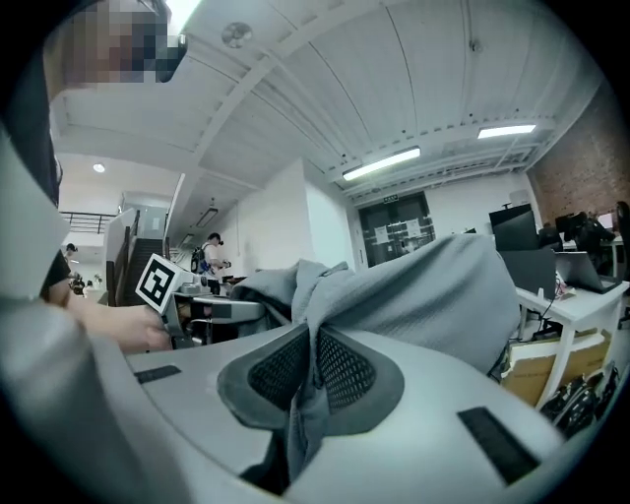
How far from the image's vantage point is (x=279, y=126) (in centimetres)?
154.8

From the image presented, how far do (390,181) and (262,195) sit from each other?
2.84 metres

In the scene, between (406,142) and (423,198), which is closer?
(406,142)

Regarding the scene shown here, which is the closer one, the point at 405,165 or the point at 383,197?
the point at 405,165

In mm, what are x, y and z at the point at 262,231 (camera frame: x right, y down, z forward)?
(-932, -329, 2602)

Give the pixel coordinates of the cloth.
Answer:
[433, 296]

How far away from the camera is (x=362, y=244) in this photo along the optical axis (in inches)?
163.48

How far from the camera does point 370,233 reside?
4.18 meters

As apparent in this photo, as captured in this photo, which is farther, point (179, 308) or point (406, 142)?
point (406, 142)

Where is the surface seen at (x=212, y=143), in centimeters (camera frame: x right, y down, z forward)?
(-138.4, -145.7, 152.9)

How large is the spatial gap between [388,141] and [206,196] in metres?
3.68

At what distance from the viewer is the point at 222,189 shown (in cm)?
264.3

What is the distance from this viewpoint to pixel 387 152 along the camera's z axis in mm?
2094

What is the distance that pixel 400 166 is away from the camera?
8.375 ft

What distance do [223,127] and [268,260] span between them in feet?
6.77

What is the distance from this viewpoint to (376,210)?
4.07m

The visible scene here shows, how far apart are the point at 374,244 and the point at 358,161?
7.997ft

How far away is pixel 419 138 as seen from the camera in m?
1.75
